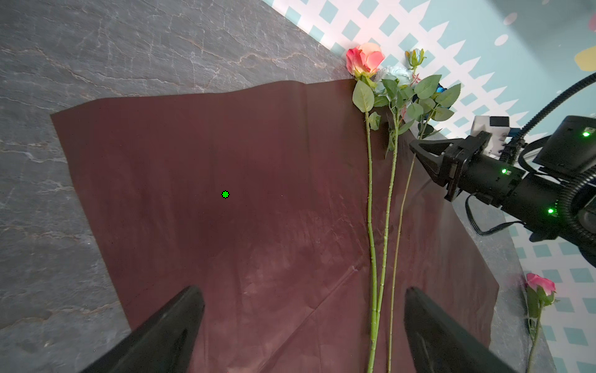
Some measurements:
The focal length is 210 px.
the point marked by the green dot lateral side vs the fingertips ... left
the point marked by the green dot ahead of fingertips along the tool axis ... 138 millimetres
